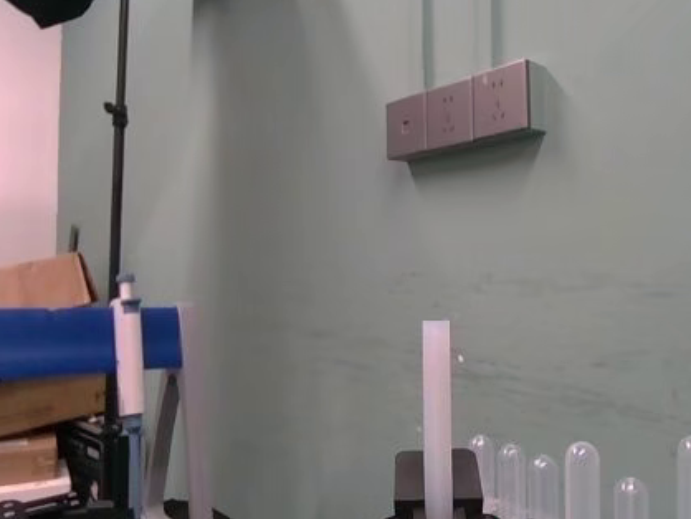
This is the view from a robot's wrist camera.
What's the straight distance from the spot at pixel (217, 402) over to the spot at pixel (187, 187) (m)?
0.52 m
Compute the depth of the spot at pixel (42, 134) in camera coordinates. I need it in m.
2.62 m
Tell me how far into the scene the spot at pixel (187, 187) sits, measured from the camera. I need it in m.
1.62 m
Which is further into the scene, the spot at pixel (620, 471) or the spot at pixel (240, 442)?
the spot at pixel (240, 442)
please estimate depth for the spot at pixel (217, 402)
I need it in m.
1.48 m
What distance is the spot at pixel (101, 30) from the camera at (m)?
2.28 m
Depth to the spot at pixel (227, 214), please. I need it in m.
1.45 m
